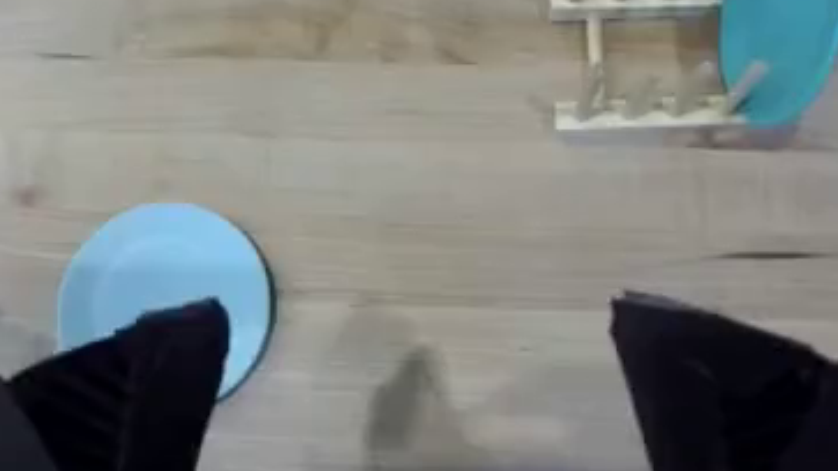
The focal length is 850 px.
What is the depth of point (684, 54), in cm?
46.6
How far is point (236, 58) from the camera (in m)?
0.478
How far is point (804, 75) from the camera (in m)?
0.377
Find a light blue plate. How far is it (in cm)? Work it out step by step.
Pixel: (169, 255)
Endpoints: (72, 260), (273, 321)
Size in pixels = sqrt((273 - 72)**2 + (321 - 260)**2) = 210 px
Real size ~ 11.5 cm
Depth = focal length * real size / size in pixels = 850 * 11.5 / 210 = 46.5 cm
